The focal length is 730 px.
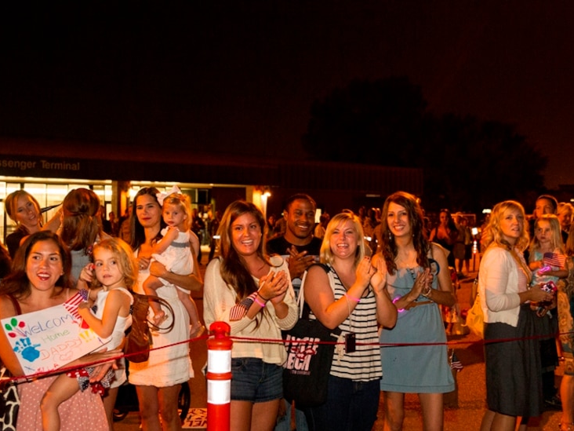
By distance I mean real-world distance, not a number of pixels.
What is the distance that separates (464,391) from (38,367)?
17.4 feet

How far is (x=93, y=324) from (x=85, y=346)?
144mm

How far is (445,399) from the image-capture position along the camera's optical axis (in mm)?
6755

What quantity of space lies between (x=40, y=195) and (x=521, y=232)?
2575 cm

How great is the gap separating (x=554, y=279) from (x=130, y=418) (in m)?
4.04

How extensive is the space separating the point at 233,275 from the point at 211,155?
102ft

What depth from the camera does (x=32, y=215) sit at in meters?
6.09

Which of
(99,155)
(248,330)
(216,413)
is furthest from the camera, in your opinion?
(99,155)

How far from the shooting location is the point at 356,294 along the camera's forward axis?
443 centimetres

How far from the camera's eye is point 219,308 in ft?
15.1

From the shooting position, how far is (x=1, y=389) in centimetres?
384

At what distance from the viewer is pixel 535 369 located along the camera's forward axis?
211 inches

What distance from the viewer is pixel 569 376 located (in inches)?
255

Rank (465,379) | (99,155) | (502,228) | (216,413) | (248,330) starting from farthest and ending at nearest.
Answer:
(99,155)
(465,379)
(502,228)
(248,330)
(216,413)

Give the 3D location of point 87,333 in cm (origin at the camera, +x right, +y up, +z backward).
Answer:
(-110, -65, -401)

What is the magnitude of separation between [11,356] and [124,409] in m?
2.44

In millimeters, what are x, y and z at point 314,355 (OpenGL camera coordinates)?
(169, -849, -4451)

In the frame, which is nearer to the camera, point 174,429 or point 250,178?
point 174,429

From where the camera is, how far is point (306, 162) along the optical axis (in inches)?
1433

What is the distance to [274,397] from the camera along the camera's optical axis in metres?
4.60

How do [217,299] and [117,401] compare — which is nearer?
[217,299]

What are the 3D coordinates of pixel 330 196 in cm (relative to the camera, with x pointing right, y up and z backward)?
(222, 96, -3731)

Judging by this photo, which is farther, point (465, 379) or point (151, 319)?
point (465, 379)
